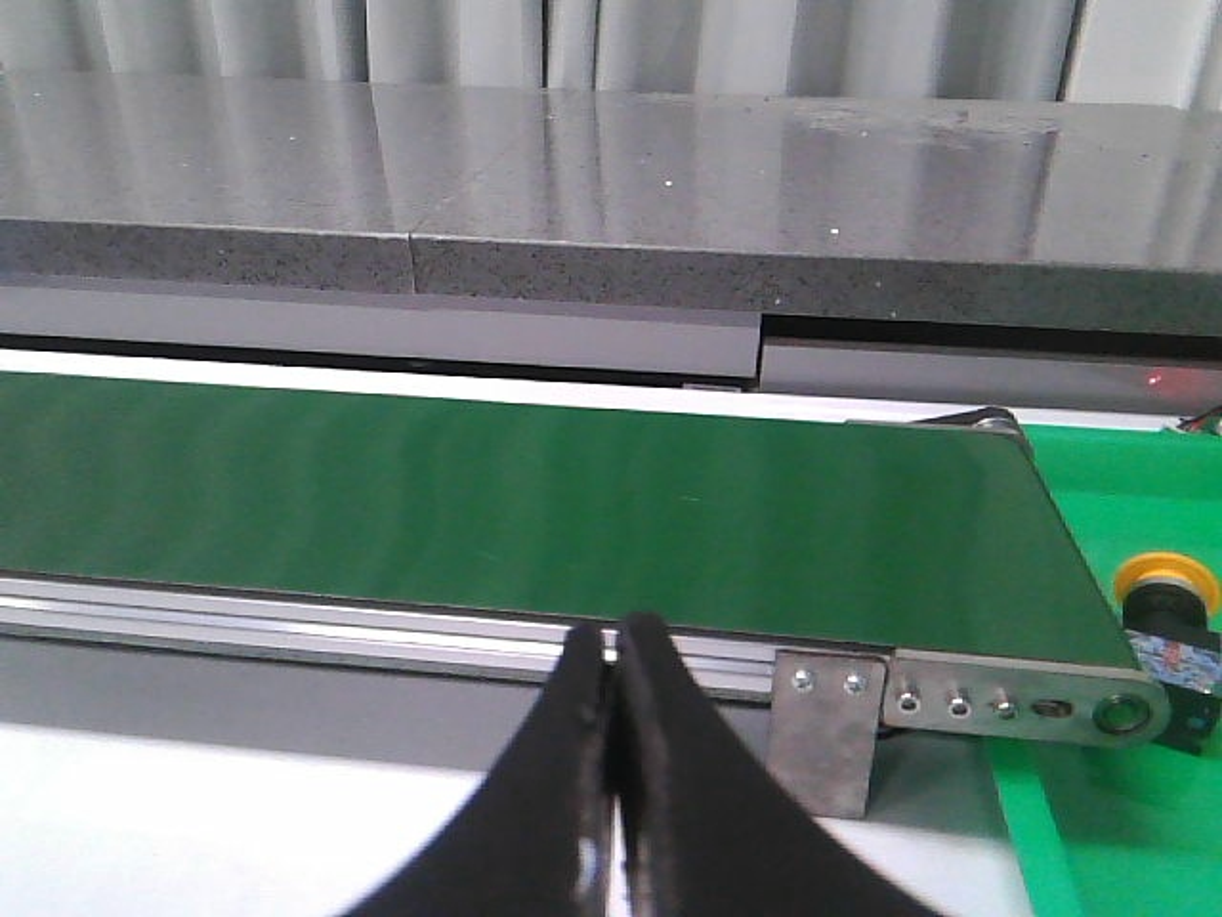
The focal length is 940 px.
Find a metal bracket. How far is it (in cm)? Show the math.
Position in the image: (825, 723)
Endpoints: (769, 724), (872, 740)
Span in pixels = √((872 - 769)² + (740 - 724)²) = 104 px
Real span ≈ 3.3 cm
Depth = focal length · real span / span in pixels = 940 · 3.3 / 104 = 29.8 cm
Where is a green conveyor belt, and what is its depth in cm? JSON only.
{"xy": [516, 497], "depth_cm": 36.3}
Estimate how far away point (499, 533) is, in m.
0.34
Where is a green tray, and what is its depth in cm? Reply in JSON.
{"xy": [1089, 841], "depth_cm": 30.7}
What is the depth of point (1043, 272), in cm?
53.7
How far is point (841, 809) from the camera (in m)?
0.32
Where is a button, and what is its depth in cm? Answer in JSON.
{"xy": [1165, 627], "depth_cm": 35.6}
